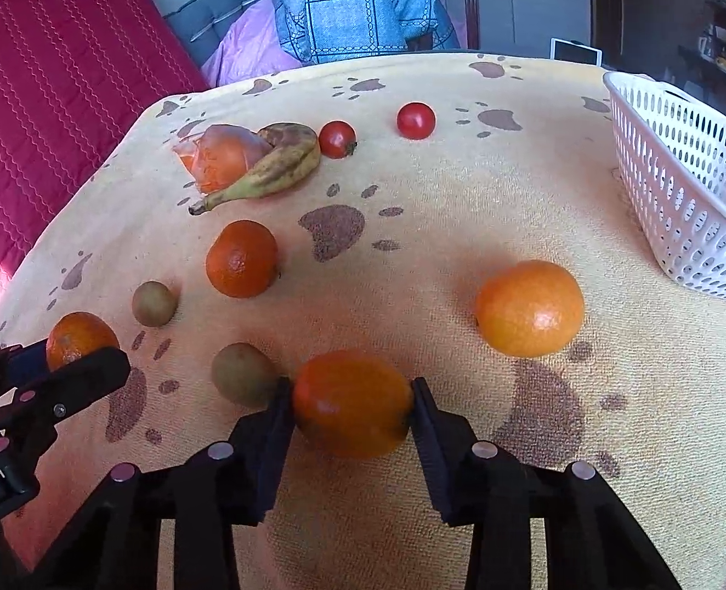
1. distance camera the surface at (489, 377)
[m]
0.127 meters.
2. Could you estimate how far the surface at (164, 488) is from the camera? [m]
0.063 meters.
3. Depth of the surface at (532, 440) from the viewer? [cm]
10.8 centimeters.
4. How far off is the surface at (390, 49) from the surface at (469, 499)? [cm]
73.7 centimeters.
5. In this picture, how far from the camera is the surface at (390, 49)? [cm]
55.6 centimeters.
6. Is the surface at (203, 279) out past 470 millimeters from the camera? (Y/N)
N.
